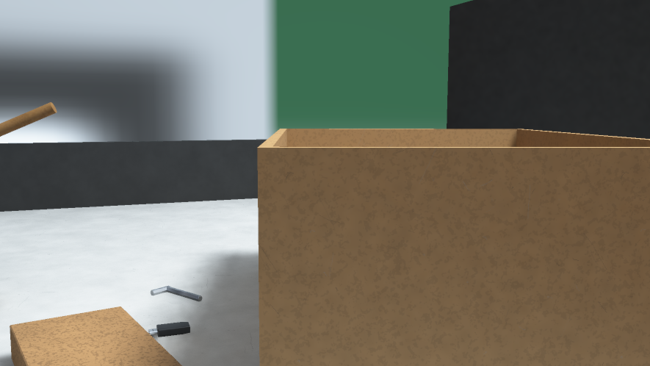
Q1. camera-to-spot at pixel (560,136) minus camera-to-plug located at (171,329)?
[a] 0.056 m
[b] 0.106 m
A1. b

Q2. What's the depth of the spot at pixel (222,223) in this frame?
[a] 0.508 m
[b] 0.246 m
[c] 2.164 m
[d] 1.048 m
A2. d

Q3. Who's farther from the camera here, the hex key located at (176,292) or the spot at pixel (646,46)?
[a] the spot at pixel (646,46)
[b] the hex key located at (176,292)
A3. a

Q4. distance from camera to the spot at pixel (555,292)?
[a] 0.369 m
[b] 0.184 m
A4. a

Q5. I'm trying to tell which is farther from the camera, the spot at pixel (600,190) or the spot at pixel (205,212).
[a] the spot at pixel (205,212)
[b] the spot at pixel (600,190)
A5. a

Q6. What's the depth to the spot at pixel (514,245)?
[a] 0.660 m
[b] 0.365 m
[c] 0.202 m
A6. b

